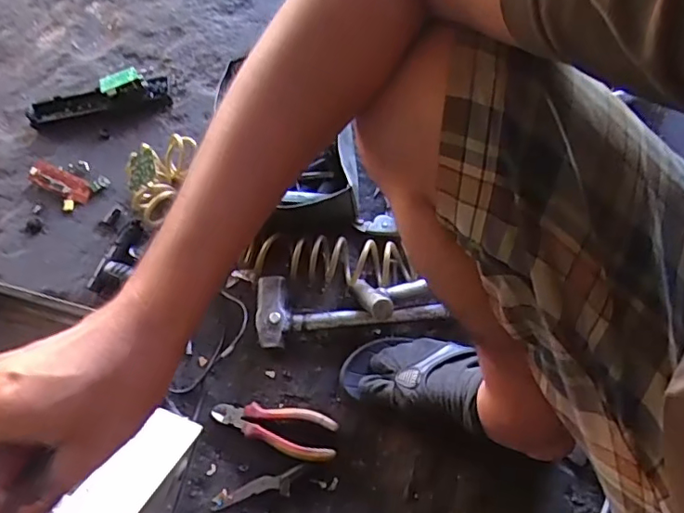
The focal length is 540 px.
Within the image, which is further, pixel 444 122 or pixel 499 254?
pixel 499 254

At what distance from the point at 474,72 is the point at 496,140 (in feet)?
0.134

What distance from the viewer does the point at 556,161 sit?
318 mm

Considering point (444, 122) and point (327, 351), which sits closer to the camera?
point (444, 122)

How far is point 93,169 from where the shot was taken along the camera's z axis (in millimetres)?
946

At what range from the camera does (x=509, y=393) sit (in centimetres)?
55.6

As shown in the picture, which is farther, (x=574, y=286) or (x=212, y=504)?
(x=212, y=504)

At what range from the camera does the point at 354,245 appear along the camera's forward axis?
33.55 inches

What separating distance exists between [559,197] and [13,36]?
1198 mm

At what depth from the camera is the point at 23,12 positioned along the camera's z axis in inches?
44.05

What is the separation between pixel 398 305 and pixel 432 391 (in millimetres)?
142

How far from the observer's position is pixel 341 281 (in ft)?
2.710

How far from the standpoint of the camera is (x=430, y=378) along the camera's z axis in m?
0.678

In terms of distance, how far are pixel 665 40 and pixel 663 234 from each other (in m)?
0.160

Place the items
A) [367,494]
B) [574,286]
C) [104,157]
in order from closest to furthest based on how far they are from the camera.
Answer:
[574,286] → [367,494] → [104,157]

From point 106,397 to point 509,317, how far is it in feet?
0.892

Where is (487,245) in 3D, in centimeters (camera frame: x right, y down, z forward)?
(9.6, -0.7, 35.4)

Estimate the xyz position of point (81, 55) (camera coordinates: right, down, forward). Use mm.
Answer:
(-527, -407, 1069)

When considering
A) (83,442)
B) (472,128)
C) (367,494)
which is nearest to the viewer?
(83,442)

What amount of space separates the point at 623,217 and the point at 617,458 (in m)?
0.180

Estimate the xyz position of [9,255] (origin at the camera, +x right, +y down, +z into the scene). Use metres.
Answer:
(-0.550, -0.002, 0.883)

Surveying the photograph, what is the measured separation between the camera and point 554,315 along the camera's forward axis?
35.5 cm

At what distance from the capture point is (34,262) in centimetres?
87.7
